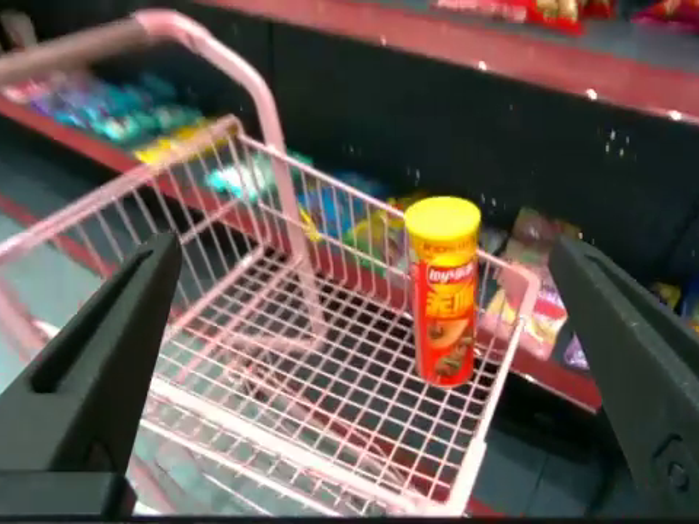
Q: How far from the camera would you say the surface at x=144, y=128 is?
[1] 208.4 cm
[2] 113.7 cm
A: [2]
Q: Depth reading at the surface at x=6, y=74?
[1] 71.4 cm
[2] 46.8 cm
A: [2]
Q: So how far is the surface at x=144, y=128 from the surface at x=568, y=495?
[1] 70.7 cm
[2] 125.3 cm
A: [2]
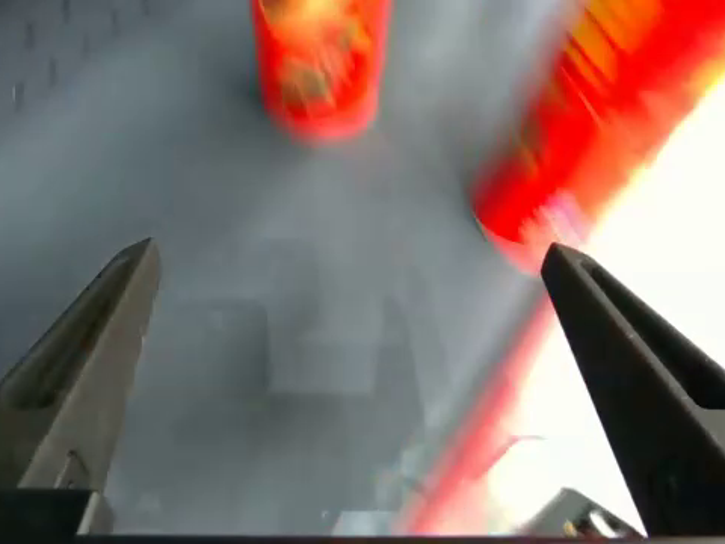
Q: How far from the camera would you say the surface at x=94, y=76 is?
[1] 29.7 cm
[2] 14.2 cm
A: [1]
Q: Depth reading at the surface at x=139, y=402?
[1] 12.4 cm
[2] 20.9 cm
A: [2]
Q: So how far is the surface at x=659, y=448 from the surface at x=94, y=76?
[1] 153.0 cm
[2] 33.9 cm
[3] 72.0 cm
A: [2]
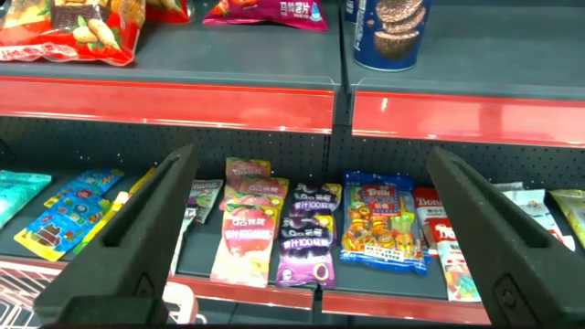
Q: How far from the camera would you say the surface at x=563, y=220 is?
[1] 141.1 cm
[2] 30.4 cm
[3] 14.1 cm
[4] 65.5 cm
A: [4]
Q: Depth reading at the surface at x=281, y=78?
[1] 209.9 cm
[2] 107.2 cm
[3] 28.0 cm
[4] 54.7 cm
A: [3]
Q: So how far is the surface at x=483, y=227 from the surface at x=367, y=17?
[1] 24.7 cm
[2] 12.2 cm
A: [1]
